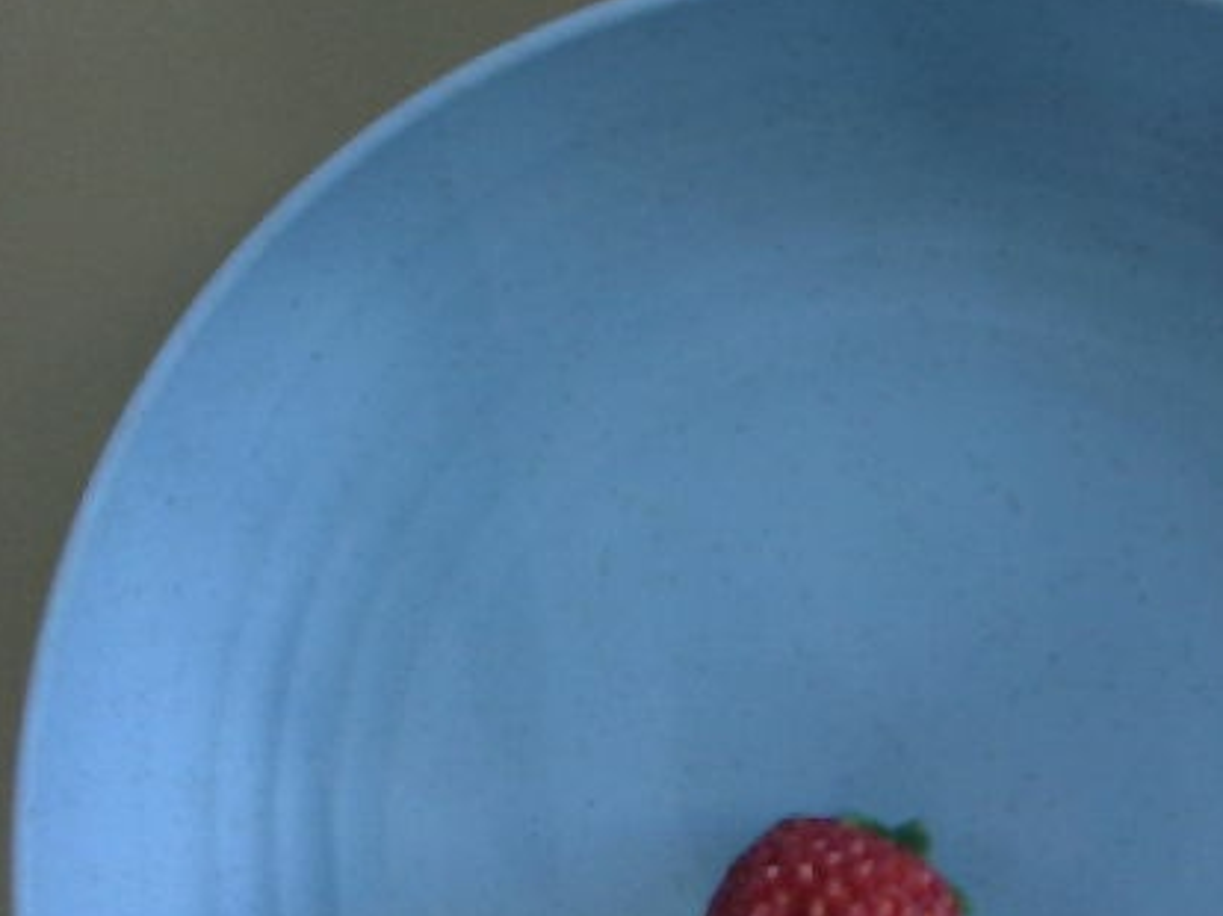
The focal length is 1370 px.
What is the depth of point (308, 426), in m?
0.18
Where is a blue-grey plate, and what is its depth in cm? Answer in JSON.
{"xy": [1073, 409], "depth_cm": 16.1}
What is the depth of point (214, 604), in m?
0.18
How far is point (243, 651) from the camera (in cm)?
18.2
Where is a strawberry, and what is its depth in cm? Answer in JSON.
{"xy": [831, 896], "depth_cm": 14.5}
